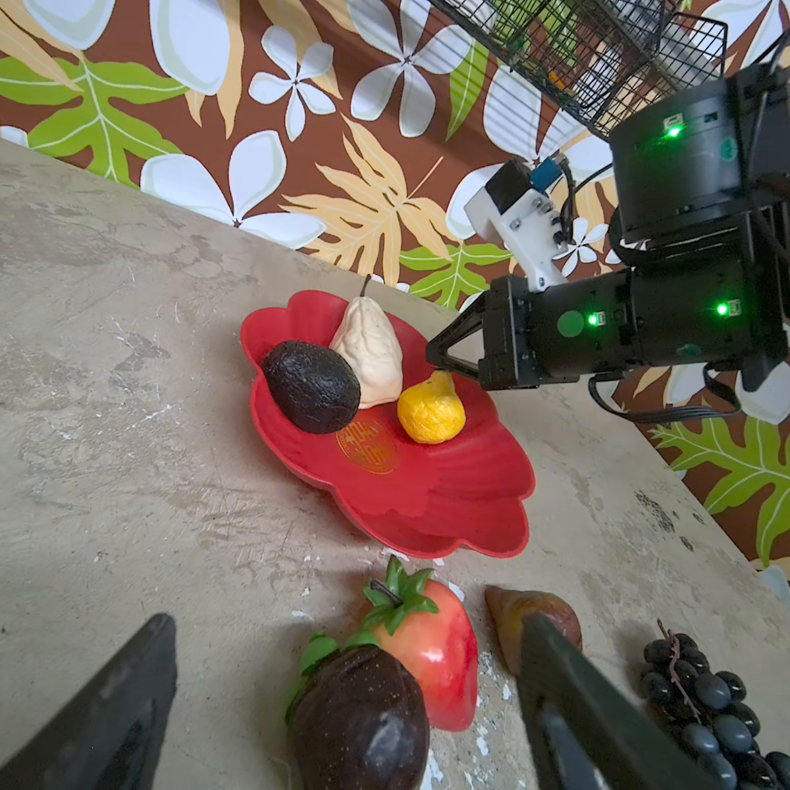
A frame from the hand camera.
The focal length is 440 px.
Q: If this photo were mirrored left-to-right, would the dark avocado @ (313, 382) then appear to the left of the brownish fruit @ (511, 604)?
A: No.
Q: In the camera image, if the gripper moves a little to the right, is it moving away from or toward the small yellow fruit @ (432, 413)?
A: Toward.
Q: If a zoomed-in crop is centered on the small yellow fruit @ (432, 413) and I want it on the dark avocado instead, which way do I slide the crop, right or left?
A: Left.
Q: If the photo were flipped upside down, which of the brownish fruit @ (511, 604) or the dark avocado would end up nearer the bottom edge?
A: The dark avocado.
